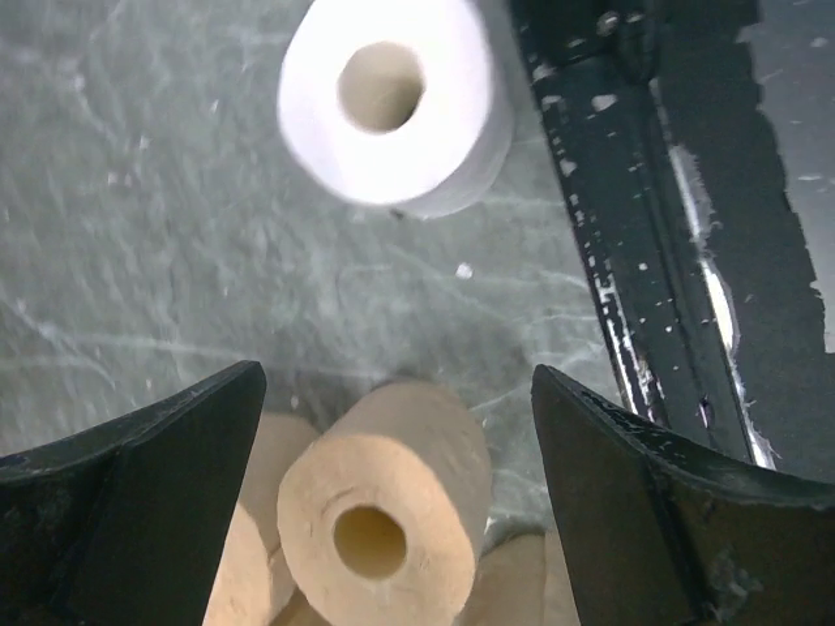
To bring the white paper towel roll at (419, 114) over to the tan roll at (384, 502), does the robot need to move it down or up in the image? down
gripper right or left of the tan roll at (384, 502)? right
